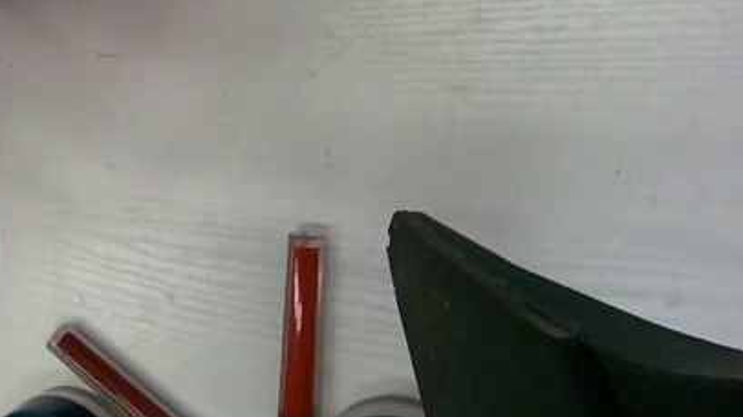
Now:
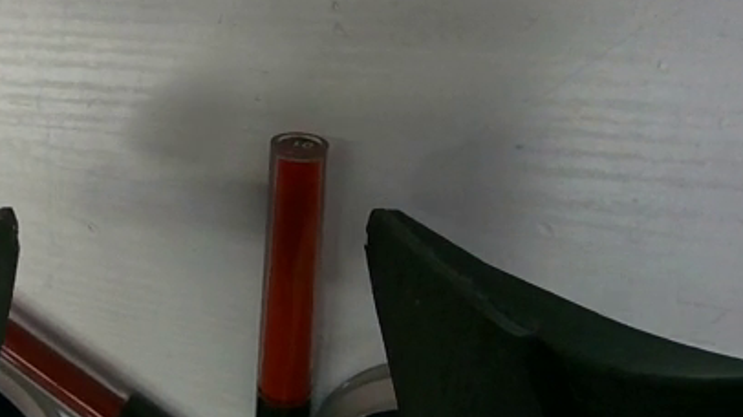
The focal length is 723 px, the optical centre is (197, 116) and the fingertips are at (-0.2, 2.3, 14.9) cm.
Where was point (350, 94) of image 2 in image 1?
[339, 206]
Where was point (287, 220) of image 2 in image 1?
[299, 287]
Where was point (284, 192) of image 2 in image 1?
[297, 268]
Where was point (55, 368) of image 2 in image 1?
[137, 402]
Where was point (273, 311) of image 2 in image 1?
[289, 352]
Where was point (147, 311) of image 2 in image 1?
[205, 361]
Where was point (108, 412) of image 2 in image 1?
out of view
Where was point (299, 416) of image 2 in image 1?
out of view
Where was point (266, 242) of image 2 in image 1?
[285, 303]
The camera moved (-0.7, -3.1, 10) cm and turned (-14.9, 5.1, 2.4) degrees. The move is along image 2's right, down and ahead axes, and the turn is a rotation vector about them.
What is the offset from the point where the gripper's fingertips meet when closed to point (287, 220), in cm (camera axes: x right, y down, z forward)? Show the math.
Same point in image 1: (299, 287)
Lens distortion: small
Without the rotation = (299, 287) rotated by (14.9, -5.1, -2.4) degrees = (235, 92)
Disparity in y = 92 - 220 = -128 px
Pixels from centre = 92 - 116 = -24 px
Depth = (focal length * move down - pixels from centre * move ahead) / disparity = (723 * (-3.1) - (-24) * 10) / (-128) = (-2241.3 - (-240)) / (-128) = -2001.3 / (-128) = 15.6 cm
Right of the camera = (x - centre x) * depth / focal length = (287 - 197) * 15.6 / 723 = 1.9 cm
Down from the camera = (y - centre y) * depth / focal length = (220 - 116) * 15.6 / 723 = 2.2 cm
From the fingertips = (right, down, depth) - fingertips = (1.9, 2.2, 15.6) - (-0.2, 2.3, 14.9) = (2.1, -0.1, 0.7) cm
Would closing now pinch that exact spot? maybe
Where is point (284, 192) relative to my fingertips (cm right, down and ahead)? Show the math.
Same point in image 1: (297, 268)
Lens distortion: small
Without the rotation = (297, 268) rotated by (14.9, -5.1, -2.4) degrees = (233, 74)
Disparity in y = 74 - 192 = -118 px
Pixels from centre = 74 - 116 = -42 px
Depth = (focal length * move down - pixels from centre * move ahead) / disparity = (723 * (-3.1) - (-42) * 10) / (-118) = (-2241.3 - (-420)) / (-118) = -1821.3 / (-118) = 15.4 cm
Right of the camera = (x - centre x) * depth / focal length = (284 - 197) * 15.4 / 723 = 1.9 cm
Down from the camera = (y - centre y) * depth / focal length = (192 - 116) * 15.4 / 723 = 1.6 cm
From the fingertips = (right, down, depth) - fingertips = (1.9, 1.6, 15.4) - (-0.2, 2.3, 14.9) = (2.1, -0.7, 0.5) cm
Would closing now pinch that exact spot? maybe
